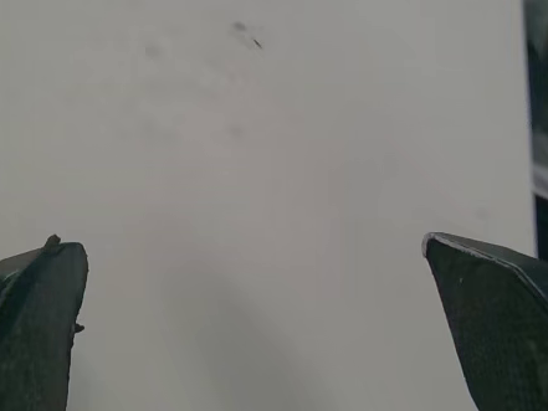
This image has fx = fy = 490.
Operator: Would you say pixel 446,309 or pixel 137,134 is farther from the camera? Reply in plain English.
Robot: Of pixel 446,309 and pixel 137,134, the camera is farther from pixel 137,134.
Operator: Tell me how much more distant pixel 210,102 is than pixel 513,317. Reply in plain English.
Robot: The depth gap between pixel 513,317 and the farther pixel 210,102 is 8.5 centimeters.
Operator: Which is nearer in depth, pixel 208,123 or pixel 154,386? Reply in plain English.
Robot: Looking at pixel 208,123 and pixel 154,386, the camera sits closer to pixel 154,386.
